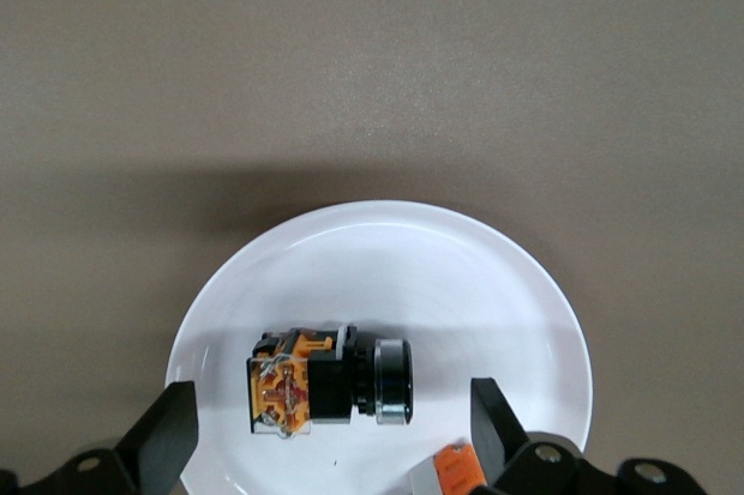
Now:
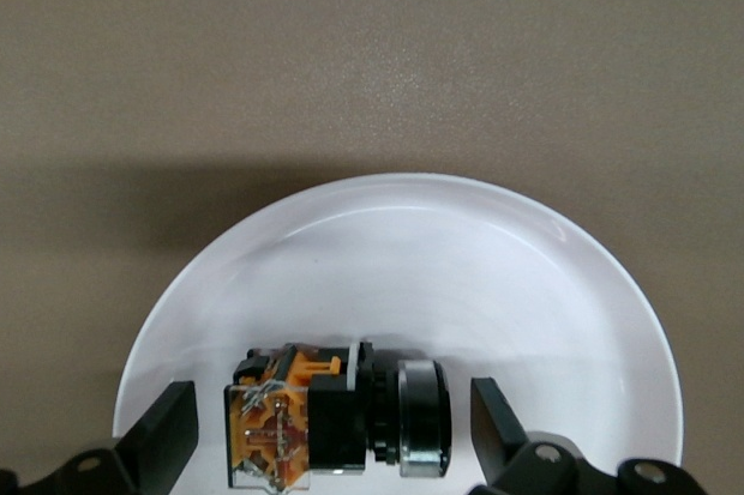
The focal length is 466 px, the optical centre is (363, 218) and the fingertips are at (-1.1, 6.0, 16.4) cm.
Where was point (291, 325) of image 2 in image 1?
[295, 312]
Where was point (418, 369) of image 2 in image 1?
[390, 345]
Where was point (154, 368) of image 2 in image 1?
[194, 344]
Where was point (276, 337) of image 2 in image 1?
[284, 322]
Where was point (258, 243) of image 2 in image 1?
[269, 253]
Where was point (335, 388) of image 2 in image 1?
[327, 359]
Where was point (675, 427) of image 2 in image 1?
[587, 395]
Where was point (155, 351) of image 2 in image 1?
[195, 332]
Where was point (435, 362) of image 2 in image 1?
[403, 340]
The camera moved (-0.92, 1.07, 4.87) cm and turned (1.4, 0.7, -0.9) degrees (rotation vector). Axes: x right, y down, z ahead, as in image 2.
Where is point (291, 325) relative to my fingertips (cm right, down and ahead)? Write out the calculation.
In image 1: (295, 312)
Lens distortion: small
Without the rotation = (295, 312) rotated by (-1.4, -0.7, 0.9) degrees = (287, 323)
Parallax in x = 287 - 291 = -4 px, too small to triangulate
Estimated depth ≈ 15.9 cm
Right of the camera = (x - centre x) * depth / focal length = (291 - 363) * 15.9 / 466 = -2.5 cm
Down from the camera = (y - centre y) * depth / focal length = (325 - 218) * 15.9 / 466 = 3.7 cm
Offset = (right, down, depth) - fingertips = (-2.5, 3.7, 15.9) - (-1.1, 6.0, 16.4) = (-1.4, -2.3, -0.5) cm
Between the fingers? no
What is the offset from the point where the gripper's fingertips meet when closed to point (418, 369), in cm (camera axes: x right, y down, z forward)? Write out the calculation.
In image 1: (390, 345)
Lens distortion: small
Without the rotation = (390, 345) rotated by (-1.4, -0.7, 0.9) degrees = (382, 358)
Parallax in x = 382 - 418 = -36 px
Pixels from centre = 382 - 363 = 19 px
Depth = (focal length * move right - pixels from centre * move ahead) / parallax = (466 * (-0.92) - 19 * 4.87) / (-36) = (-428.72 - 92.53) / (-36) = -521.25 / (-36) = 14.5 cm
Right of the camera = (x - centre x) * depth / focal length = (418 - 363) * 14.5 / 466 = 1.7 cm
Down from the camera = (y - centre y) * depth / focal length = (369 - 218) * 14.5 / 466 = 4.7 cm
Offset = (right, down, depth) - fingertips = (1.7, 4.7, 14.5) - (-1.1, 6.0, 16.4) = (2.8, -1.3, -1.9) cm
Between the fingers? maybe
